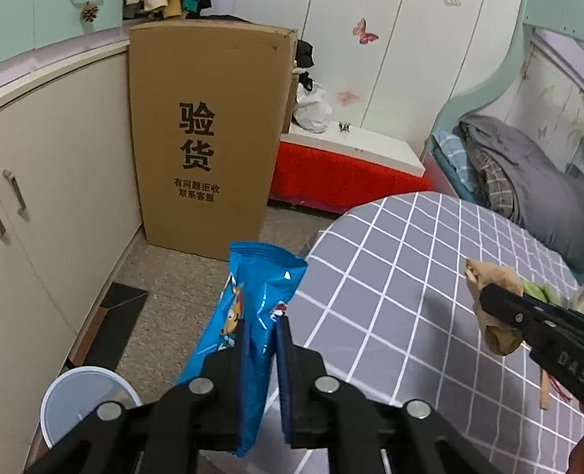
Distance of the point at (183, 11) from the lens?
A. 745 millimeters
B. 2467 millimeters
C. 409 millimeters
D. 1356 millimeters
A
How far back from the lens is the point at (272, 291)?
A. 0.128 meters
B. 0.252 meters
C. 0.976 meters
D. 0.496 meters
A
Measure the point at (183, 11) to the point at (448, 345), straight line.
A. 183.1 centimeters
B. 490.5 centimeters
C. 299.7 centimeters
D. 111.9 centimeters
D
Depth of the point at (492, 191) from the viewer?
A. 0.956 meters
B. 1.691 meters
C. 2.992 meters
A
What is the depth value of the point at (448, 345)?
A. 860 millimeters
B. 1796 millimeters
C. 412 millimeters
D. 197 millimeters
D
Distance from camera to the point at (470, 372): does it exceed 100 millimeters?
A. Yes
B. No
A
